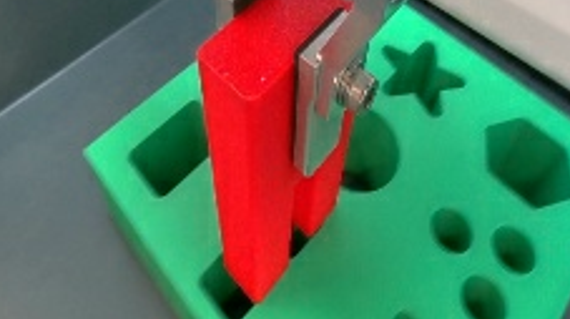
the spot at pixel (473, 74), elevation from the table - 0.049 metres
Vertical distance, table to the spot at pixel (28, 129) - 0.000 metres
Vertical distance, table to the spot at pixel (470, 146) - 0.049 metres
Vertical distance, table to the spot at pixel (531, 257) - 0.045 metres
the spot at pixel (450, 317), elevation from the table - 0.048 metres
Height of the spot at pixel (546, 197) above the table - 0.023 metres
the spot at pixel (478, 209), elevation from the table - 0.048 metres
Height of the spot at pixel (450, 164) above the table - 0.048 metres
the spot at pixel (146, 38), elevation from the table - 0.000 metres
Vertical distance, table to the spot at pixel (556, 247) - 0.048 metres
